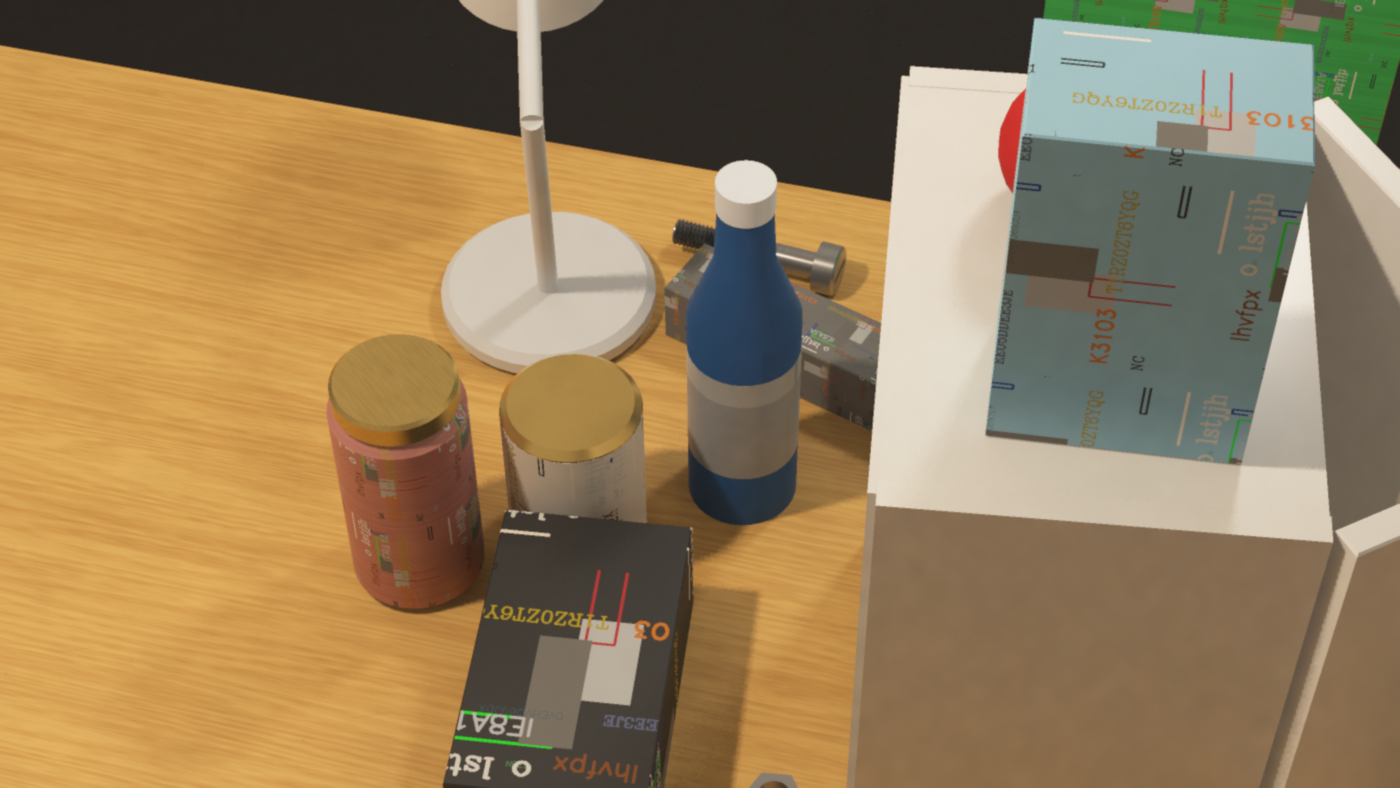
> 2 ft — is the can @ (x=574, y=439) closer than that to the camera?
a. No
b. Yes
a
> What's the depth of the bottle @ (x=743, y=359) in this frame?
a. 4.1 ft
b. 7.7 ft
a
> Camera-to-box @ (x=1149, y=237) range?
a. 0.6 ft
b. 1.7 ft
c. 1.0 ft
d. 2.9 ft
d
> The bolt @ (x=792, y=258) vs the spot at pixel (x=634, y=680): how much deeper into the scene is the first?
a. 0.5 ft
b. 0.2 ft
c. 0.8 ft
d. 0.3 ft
c
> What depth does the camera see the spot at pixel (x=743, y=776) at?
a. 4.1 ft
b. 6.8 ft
a
